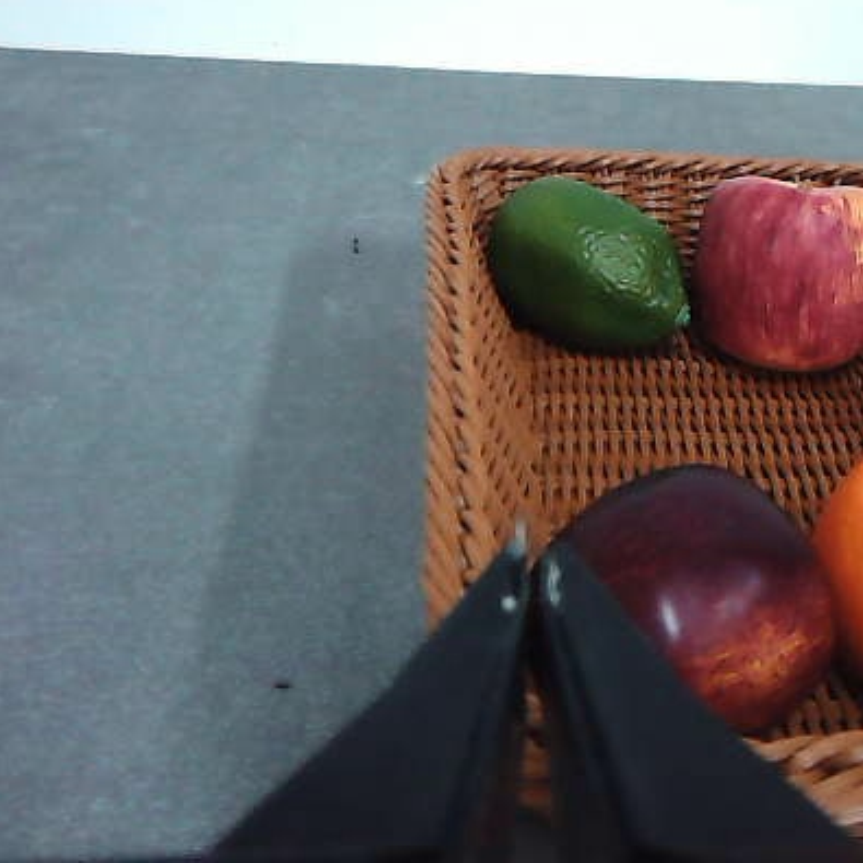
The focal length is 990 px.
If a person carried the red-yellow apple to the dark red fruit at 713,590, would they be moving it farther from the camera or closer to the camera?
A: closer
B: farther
A: closer
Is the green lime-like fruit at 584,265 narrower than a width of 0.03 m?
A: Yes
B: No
B: No
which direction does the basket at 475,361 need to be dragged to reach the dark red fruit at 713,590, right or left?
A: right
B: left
A: right
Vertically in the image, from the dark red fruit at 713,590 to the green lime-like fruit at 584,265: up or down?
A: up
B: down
A: up
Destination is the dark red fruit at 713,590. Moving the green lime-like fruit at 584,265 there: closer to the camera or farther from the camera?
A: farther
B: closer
B: closer
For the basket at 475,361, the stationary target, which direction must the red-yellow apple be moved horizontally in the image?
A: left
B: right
A: left
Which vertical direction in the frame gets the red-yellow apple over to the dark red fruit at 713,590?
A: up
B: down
B: down
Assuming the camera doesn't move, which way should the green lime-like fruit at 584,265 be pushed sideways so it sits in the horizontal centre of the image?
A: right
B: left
B: left
